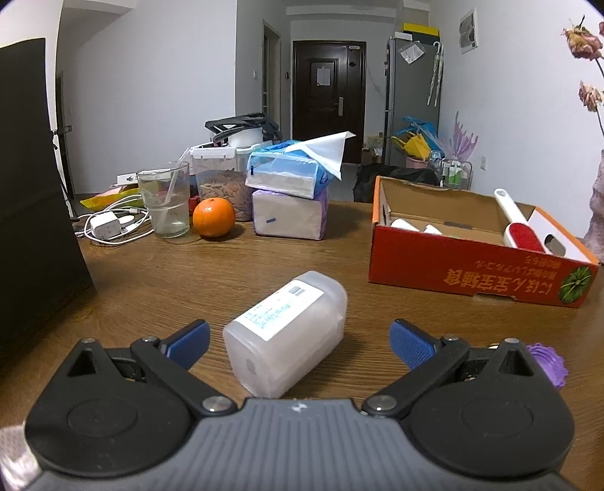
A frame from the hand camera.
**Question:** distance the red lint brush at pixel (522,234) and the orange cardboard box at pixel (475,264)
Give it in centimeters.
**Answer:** roughly 14.6cm

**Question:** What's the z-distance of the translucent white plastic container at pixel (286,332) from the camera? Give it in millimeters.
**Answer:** roughly 164mm

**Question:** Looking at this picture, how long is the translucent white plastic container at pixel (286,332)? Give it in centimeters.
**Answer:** roughly 9.7cm

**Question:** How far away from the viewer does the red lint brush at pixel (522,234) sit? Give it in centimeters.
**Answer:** roughly 31.1cm

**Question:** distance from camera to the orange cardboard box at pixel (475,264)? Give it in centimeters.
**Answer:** roughly 25.9cm

